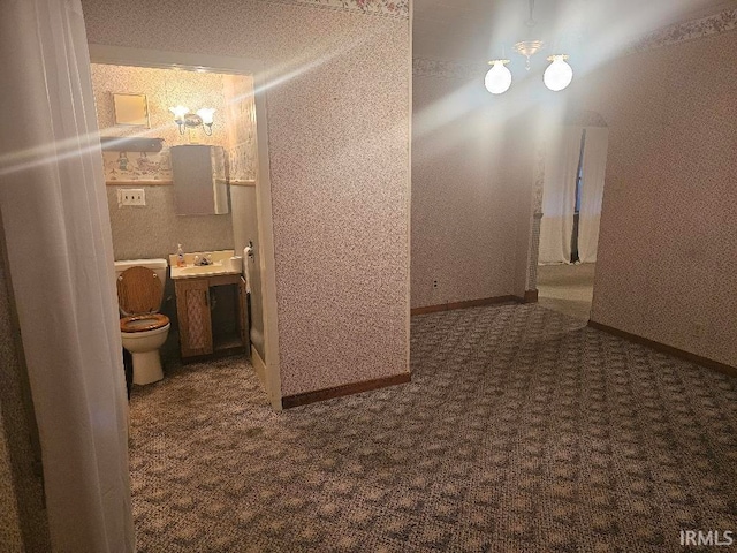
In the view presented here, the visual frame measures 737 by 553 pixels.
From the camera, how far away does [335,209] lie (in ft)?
9.38

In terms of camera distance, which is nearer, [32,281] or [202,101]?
[32,281]

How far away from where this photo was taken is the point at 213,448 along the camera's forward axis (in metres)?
2.52

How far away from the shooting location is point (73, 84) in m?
1.48

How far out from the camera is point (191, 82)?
395 cm

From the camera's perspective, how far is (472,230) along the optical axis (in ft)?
17.0

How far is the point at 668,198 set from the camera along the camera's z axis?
367 centimetres

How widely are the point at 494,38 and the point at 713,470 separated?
350 cm

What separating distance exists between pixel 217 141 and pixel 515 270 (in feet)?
11.4

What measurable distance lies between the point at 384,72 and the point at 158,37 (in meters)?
1.24

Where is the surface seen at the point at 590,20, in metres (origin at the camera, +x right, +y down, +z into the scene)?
(1.66, -1.92, 3.56)

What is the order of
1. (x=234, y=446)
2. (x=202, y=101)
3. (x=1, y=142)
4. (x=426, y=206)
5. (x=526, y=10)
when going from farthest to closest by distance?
(x=426, y=206), (x=202, y=101), (x=526, y=10), (x=234, y=446), (x=1, y=142)

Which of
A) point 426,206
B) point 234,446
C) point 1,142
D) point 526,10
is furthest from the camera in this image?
point 426,206

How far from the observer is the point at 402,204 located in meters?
3.05

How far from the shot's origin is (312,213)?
9.20 feet

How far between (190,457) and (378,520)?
106cm

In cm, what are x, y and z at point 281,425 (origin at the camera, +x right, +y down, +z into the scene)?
(-50, 86, 275)

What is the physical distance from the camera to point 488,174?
5121 mm

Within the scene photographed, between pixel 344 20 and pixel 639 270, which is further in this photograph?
pixel 639 270

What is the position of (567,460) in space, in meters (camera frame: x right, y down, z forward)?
(0.99, 0.92, 2.38)

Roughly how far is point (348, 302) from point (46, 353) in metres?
1.95

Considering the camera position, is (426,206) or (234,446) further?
(426,206)

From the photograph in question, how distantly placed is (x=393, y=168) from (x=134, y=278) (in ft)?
6.86
